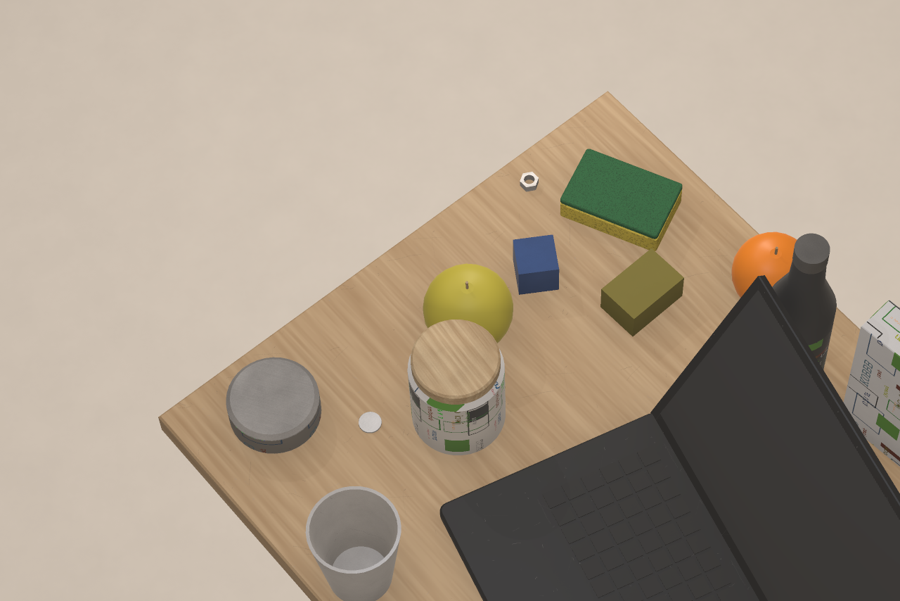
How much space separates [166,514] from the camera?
10.815 ft

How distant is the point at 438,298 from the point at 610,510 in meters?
0.25

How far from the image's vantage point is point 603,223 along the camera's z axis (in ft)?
7.83

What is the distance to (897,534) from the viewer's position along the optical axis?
6.746 feet

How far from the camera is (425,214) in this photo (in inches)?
138.20

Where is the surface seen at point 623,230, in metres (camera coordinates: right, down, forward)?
(0.164, -0.066, 2.382)

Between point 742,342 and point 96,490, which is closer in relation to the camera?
point 742,342

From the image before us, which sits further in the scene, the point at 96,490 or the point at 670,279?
the point at 96,490

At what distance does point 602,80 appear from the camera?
3.61 m

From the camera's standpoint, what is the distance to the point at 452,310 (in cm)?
228.6

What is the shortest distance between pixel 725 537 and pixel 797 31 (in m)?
1.56

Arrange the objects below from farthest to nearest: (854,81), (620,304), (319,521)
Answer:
(854,81)
(620,304)
(319,521)

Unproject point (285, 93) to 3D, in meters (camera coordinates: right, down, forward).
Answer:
(-0.236, -0.297, 3.617)

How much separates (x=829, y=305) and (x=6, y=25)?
1843 mm

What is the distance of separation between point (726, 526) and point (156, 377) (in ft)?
4.39

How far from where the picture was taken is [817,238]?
6.973 ft

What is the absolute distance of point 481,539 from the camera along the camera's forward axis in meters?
2.24
